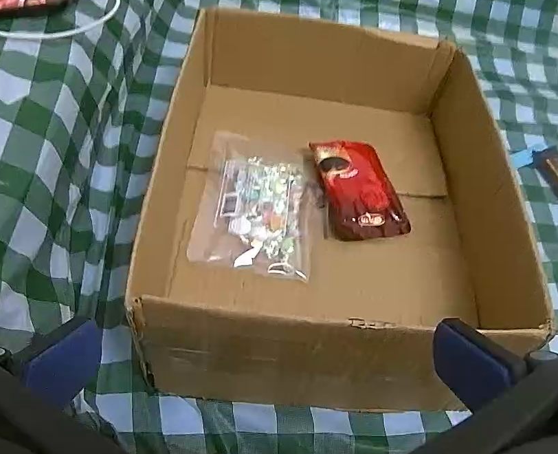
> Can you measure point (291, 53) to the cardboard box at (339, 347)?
33.6 cm
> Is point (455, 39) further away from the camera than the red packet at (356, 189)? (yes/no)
Yes
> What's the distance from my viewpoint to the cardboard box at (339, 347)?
30.7 cm
